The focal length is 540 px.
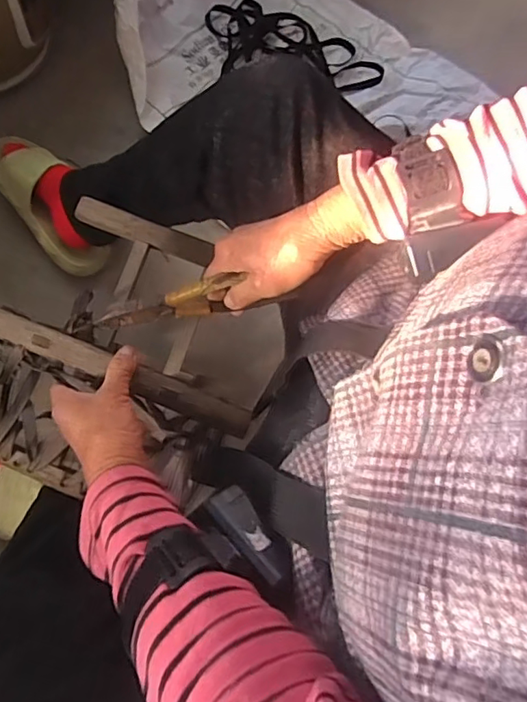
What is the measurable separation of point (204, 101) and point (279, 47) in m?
0.539

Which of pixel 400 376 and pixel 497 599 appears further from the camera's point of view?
pixel 400 376

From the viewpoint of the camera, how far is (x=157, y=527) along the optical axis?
1.196ft

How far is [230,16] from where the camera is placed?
913 mm

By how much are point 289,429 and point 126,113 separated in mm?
686

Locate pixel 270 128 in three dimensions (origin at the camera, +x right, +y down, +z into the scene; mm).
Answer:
(2, -202, 455)

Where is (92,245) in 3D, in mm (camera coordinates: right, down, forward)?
(-266, -169, 764)

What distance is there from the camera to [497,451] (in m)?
0.190

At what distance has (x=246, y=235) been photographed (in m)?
0.429

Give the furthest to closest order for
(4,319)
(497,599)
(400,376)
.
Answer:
(4,319), (400,376), (497,599)

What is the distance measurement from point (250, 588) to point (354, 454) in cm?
10.6

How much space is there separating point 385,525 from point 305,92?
364mm

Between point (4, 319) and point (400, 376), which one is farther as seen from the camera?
point (4, 319)

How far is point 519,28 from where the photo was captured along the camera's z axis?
1181 mm

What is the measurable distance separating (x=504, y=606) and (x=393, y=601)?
4.2 centimetres

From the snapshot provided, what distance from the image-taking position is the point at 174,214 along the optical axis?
0.604 meters

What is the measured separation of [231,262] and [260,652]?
262 millimetres

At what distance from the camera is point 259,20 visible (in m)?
0.920

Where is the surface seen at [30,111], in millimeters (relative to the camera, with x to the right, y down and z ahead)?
(-399, -413, 799)

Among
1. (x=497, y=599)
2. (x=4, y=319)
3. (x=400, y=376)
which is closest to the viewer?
(x=497, y=599)

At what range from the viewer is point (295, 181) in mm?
457

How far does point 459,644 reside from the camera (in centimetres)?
19.6
